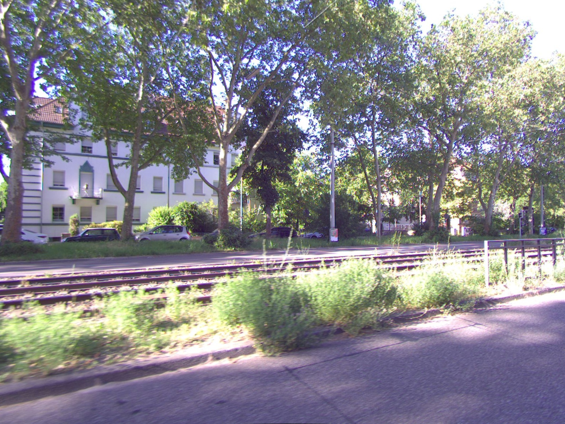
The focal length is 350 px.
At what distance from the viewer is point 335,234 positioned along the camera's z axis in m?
25.4

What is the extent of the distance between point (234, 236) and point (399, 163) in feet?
60.8

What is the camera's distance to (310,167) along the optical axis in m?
44.1

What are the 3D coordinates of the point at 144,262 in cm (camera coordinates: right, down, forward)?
(-486, 171, 1240)

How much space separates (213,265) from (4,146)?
1300cm

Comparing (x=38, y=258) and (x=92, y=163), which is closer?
(x=38, y=258)

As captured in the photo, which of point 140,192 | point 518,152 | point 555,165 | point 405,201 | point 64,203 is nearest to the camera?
point 64,203

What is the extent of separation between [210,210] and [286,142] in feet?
53.4

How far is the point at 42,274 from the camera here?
30.5ft

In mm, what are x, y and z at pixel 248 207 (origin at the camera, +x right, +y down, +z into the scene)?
(-4067, -528, 41667)

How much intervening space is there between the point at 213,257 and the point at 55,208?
31.8 meters

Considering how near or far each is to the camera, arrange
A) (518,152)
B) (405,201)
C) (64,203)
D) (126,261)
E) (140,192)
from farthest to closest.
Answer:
1. (405,201)
2. (518,152)
3. (140,192)
4. (64,203)
5. (126,261)

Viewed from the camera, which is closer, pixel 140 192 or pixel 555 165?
pixel 140 192

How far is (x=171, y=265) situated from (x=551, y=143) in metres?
43.7

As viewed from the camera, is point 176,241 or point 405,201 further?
point 405,201

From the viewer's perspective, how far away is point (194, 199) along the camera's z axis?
4076 centimetres

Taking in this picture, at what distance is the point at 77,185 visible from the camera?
34891 millimetres

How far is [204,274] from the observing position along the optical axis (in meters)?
9.89

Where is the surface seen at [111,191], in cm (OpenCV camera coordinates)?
(-1760, -202, 3648)

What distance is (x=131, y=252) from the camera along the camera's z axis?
57.4ft

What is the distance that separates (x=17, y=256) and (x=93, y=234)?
27.0ft

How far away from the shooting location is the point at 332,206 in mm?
25393

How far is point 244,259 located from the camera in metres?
13.3
